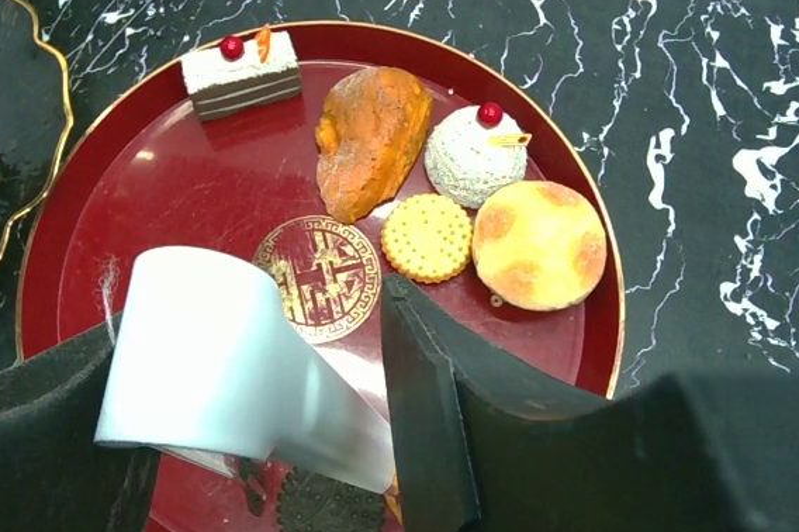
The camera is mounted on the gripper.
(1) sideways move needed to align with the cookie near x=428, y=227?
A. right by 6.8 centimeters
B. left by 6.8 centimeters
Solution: A.
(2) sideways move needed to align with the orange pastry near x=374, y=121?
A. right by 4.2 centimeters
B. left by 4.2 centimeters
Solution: A.
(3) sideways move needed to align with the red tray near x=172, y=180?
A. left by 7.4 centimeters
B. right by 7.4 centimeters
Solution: A.
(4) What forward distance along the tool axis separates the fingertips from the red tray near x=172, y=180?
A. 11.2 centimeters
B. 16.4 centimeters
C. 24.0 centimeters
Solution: B.
